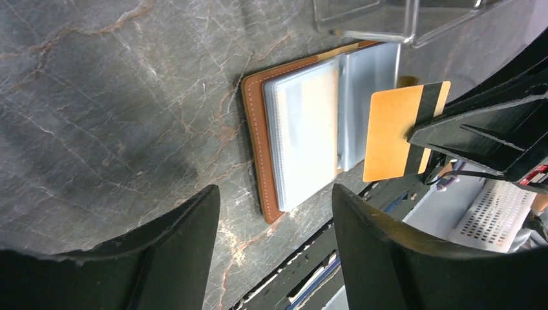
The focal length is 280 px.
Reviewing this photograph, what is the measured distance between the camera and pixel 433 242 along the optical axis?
0.074m

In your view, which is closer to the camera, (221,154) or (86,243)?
(86,243)

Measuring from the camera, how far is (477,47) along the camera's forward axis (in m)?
0.372

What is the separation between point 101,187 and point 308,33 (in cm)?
14.0

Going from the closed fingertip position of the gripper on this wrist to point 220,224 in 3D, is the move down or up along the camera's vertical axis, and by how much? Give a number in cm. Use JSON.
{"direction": "down", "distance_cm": 2.5}

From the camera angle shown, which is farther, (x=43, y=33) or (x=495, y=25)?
(x=495, y=25)

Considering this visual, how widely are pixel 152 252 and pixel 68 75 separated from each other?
3.07 inches

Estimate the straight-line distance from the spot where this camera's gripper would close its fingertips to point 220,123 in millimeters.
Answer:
47

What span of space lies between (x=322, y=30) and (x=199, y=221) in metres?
0.138

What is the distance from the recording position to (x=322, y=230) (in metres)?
0.268

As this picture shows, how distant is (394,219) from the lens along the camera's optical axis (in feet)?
0.309

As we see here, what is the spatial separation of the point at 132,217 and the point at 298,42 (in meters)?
0.133

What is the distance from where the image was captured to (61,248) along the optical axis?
0.121 meters

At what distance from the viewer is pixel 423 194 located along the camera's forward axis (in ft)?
1.380

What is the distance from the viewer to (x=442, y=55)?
306mm

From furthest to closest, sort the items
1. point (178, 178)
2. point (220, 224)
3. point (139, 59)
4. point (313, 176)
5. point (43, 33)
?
point (313, 176)
point (220, 224)
point (178, 178)
point (139, 59)
point (43, 33)

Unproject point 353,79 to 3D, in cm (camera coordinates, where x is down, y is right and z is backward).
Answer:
(-5.4, 5.4, -19.9)

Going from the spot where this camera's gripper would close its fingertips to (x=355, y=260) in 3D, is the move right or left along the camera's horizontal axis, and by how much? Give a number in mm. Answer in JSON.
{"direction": "right", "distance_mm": 31}

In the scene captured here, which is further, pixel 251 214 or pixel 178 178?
pixel 251 214

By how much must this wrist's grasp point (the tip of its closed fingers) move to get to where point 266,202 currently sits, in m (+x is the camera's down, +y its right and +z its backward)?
(0.013, -0.006, -0.040)

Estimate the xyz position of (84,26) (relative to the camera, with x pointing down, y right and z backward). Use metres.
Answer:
(-0.047, -0.070, -0.100)

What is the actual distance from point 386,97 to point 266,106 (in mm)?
84

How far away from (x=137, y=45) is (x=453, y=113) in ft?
0.654

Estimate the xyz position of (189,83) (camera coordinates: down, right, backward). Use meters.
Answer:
(-0.034, -0.042, -0.132)

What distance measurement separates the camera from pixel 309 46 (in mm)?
174

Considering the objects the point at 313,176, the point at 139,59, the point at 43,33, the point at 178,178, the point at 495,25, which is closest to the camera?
the point at 43,33

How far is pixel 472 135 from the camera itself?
20.4 centimetres
